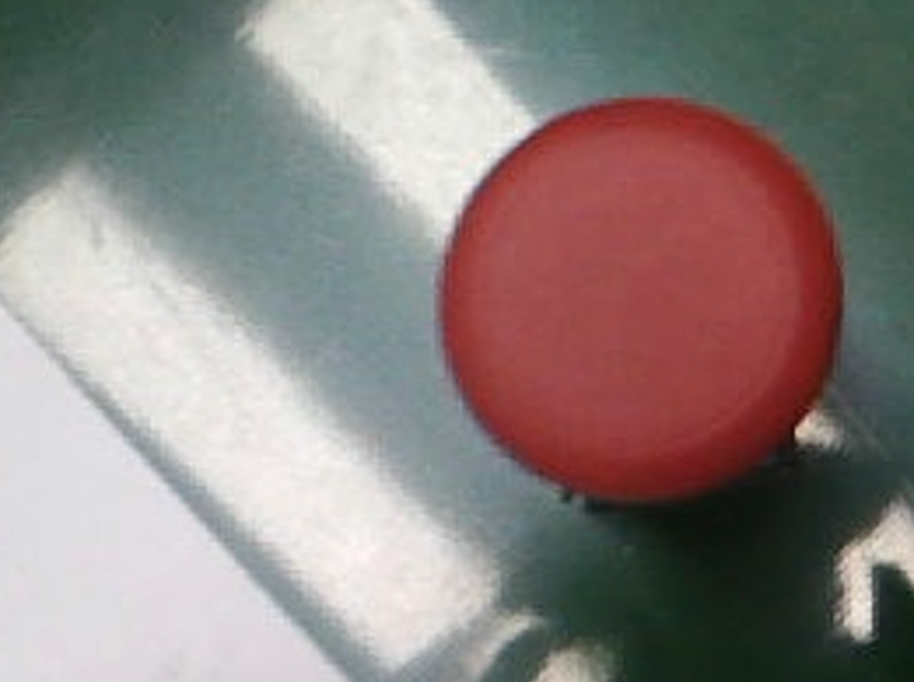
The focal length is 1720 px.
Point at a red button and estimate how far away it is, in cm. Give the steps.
Position in the image: (639, 278)
Endpoints: (554, 478), (733, 121)
Span in the image = √((733 − 554)² + (478 − 121)²) = 399 px
True span ≈ 3.5 cm
Depth = focal length × true span ÷ span in the image = 1720 × 3.5 ÷ 399 = 15.1 cm
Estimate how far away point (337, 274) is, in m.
0.233
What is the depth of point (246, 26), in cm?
23.6
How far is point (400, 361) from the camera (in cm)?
23.1
